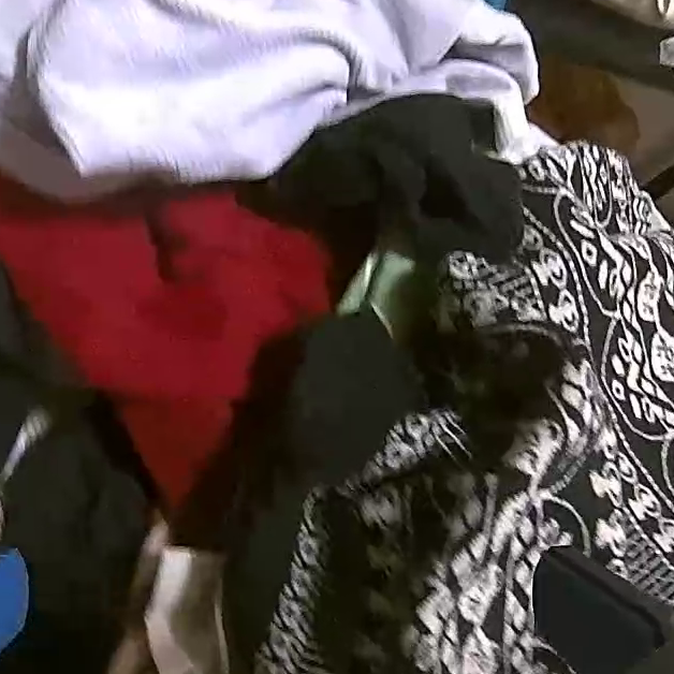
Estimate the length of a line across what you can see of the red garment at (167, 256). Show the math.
Physical size ~ 12.8 cm
Opposite edges: (51, 339), (242, 204)
Apparent size = sqrt((242 - 51)**2 + (339 - 204)**2) = 234 px
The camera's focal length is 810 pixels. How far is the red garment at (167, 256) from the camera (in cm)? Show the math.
Depth = focal length * physical size / apparent size = 810 * 12.8 / 234 = 44.3 cm
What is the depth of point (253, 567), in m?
0.380
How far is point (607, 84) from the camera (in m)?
1.140
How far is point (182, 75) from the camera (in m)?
0.364
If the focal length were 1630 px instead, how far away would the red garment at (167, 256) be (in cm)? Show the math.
Depth = focal length * physical size / apparent size = 1630 * 12.8 / 234 = 89.2 cm
